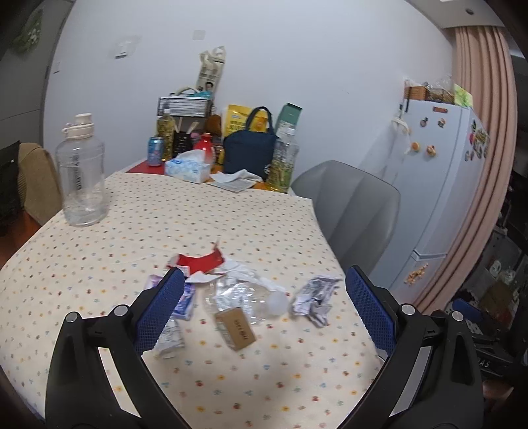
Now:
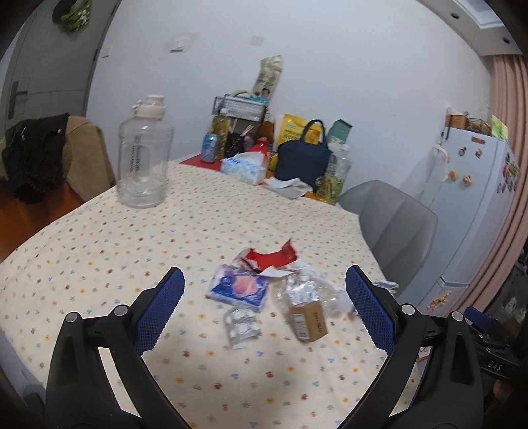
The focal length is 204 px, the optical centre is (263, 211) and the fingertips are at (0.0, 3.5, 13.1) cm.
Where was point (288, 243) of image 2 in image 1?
[215, 245]
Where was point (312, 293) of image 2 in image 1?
[243, 296]
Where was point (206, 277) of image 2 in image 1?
[138, 289]
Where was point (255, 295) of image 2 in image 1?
[180, 303]
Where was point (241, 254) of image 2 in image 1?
[170, 261]
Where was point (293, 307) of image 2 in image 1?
[216, 314]
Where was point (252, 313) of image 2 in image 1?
[173, 324]
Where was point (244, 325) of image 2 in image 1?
[165, 335]
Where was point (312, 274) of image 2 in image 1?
[239, 276]
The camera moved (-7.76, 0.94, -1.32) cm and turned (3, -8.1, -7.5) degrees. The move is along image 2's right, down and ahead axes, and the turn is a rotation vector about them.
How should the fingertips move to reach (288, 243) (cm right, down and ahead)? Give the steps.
Match in image 1: (215, 245)
Lens distortion: small
Corrected for the turn = (215, 245) rotated by (-3, 8.1, 7.5) degrees = (240, 250)
Disparity in x = 240 - 288 = -48 px
Pixels from centre = 240 - 263 = -23 px
Depth = (focal length * move right - pixels from centre * move ahead) / disparity = (204 * (-7.76) - (-23) * (-1.32)) / (-48) = (-1583.04 - 30.36) / (-48) = -1613.4 / (-48) = 33.6 cm
Right of the camera = (x - centre x) * depth / focal length = (288 - 263) * 33.6 / 204 = 4.1 cm
Down from the camera = (y - centre y) * depth / focal length = (243 - 211) * 33.6 / 204 = 5.3 cm
From the fingertips = (right, down, depth) - fingertips = (4.1, 5.3, 33.6) - (0.0, 3.5, 13.1) = (4.1, 1.8, 20.5) cm
Between the fingers? no
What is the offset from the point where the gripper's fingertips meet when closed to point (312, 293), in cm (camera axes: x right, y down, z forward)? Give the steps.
Match in image 1: (243, 296)
Lens distortion: too large to triangulate
Depth by eye: about 26.4 cm
Right of the camera: about 6.9 cm
Down from the camera: about 11.6 cm
From the fingertips = (right, down, depth) - fingertips = (6.9, 11.6, 26.4) - (0.0, 3.5, 13.1) = (6.9, 8.1, 13.3) cm
Between the fingers? no
